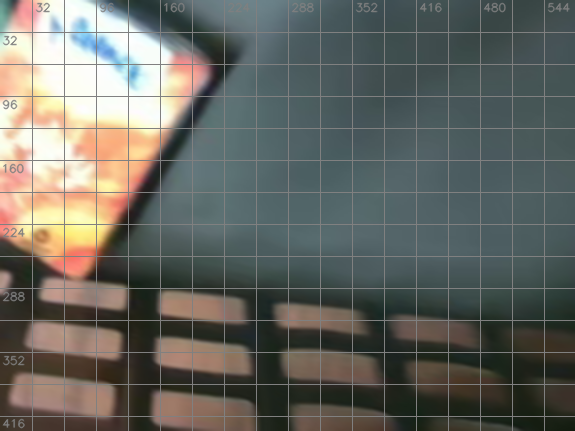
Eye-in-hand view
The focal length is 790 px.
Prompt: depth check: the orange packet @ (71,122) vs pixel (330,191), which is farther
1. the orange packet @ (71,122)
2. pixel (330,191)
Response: 2. pixel (330,191)

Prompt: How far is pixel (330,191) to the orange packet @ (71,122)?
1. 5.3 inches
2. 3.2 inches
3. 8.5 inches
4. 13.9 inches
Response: 2. 3.2 inches

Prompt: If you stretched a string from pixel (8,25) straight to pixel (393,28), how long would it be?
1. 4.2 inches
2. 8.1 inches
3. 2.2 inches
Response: 1. 4.2 inches

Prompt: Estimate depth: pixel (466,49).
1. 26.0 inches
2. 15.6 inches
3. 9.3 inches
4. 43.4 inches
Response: 3. 9.3 inches

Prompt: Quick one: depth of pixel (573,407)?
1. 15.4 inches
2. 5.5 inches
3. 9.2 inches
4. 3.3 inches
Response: 3. 9.2 inches

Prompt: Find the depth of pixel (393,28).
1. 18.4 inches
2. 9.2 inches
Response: 2. 9.2 inches

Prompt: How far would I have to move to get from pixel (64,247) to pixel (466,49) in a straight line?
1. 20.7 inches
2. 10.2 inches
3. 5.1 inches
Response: 3. 5.1 inches

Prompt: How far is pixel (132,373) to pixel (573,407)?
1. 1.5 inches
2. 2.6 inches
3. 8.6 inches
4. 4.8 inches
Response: 4. 4.8 inches

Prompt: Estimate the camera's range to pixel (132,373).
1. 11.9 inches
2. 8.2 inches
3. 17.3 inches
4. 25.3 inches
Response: 2. 8.2 inches

